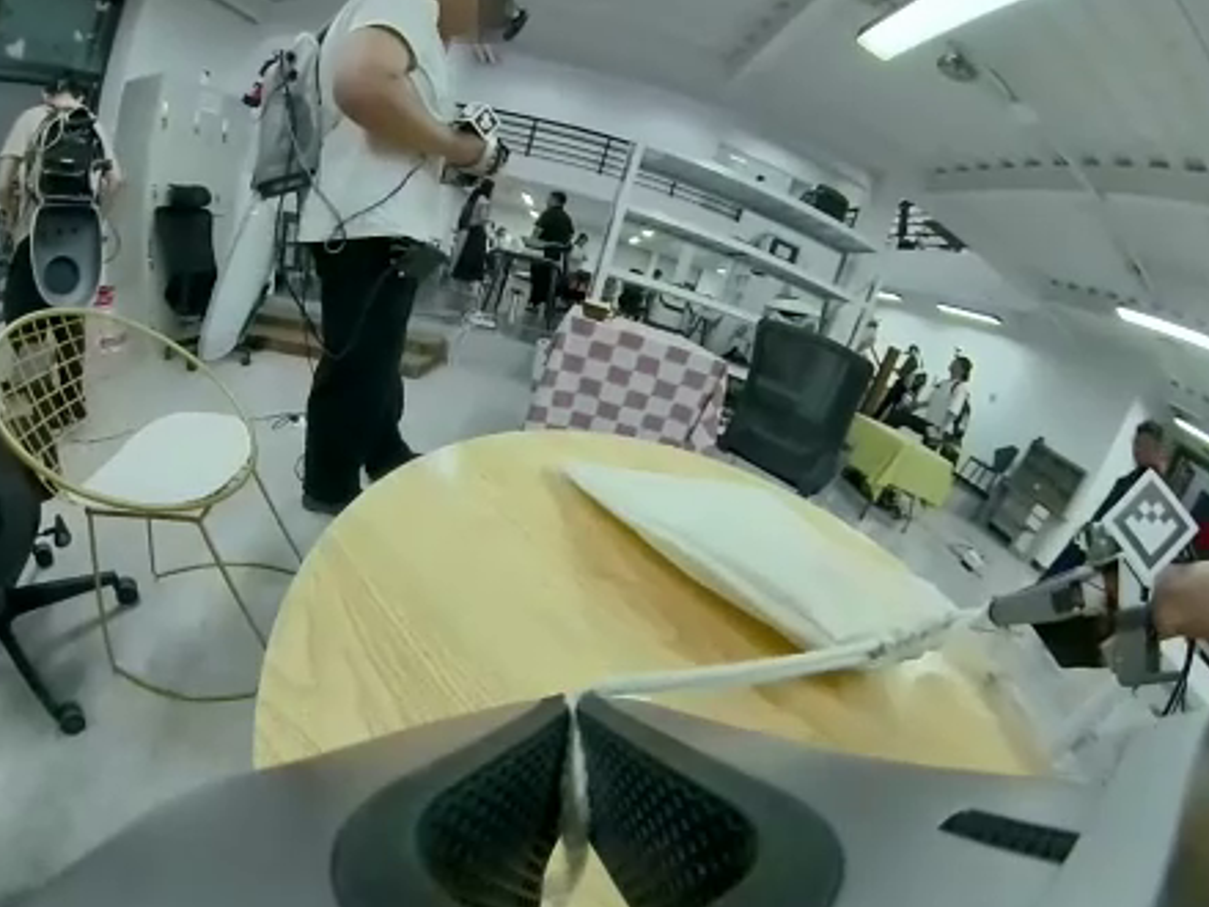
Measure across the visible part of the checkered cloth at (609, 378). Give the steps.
True size ≈ 67.5 cm
Edges: (544, 367), (720, 399)
Size in pixels = √((720 − 544)² + (399 − 367)²) = 179 px
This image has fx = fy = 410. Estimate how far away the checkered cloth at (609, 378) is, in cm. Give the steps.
Depth = focal length × true size / size in pixels = 410 × 67.5 / 179 = 154.6 cm
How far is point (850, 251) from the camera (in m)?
2.66
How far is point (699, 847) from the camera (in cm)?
6.7
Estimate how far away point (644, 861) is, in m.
0.08
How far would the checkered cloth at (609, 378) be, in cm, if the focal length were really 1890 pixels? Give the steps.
Depth = focal length × true size / size in pixels = 1890 × 67.5 / 179 = 712.7 cm
